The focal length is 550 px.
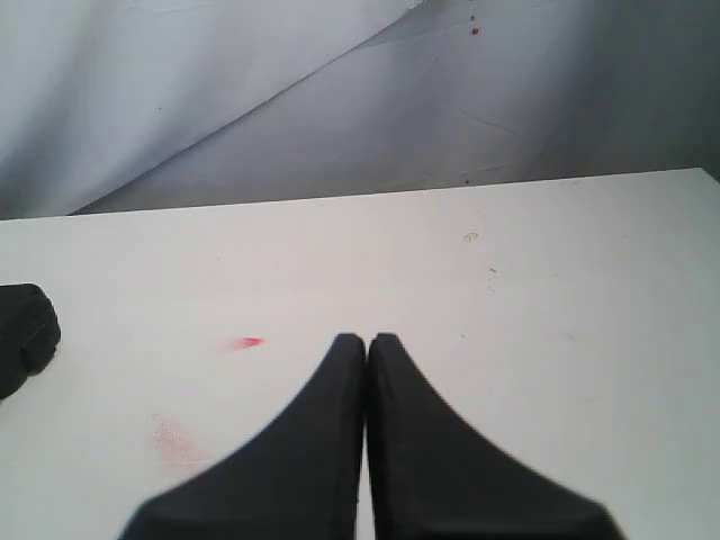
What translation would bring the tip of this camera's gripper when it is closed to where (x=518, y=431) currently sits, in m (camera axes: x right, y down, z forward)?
(0.100, 0.083, 0.234)

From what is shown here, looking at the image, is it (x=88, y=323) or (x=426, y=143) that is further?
(x=426, y=143)

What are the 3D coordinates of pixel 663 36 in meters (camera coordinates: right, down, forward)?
(0.456, -0.317, 0.839)

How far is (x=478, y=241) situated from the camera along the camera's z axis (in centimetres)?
56.8

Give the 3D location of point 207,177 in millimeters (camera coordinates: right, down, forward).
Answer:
(-273, -128, 1002)

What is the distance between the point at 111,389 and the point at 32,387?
6.9 centimetres

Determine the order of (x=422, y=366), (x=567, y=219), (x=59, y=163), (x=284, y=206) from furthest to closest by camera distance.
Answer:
(x=59, y=163) > (x=284, y=206) > (x=567, y=219) > (x=422, y=366)

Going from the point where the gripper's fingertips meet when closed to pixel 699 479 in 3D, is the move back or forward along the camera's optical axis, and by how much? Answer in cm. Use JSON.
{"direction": "forward", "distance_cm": 19.2}

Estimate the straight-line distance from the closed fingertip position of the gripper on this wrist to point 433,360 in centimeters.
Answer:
30.8

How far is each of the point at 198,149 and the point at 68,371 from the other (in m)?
0.59

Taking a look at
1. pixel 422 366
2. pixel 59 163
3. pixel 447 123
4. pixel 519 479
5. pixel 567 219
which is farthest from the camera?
pixel 59 163

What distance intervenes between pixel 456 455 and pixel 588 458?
1.004ft

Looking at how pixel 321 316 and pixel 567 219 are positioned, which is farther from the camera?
pixel 567 219

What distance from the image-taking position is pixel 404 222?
0.62 meters

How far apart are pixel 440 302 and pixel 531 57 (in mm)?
550

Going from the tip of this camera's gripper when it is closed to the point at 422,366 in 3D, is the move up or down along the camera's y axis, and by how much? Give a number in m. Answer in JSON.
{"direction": "down", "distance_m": 0.055}

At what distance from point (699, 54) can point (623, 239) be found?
1.626ft

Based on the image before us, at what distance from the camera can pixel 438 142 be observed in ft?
3.10

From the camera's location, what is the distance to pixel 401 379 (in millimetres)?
94

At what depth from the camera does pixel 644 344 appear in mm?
410

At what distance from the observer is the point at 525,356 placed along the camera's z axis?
41.3cm

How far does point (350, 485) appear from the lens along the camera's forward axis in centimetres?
6.2

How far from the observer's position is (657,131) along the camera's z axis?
91.5cm

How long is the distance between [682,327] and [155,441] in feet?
1.28

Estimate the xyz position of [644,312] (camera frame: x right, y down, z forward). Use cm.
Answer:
(22.6, 5.1, 44.3)

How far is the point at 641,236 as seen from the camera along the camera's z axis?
0.54 metres
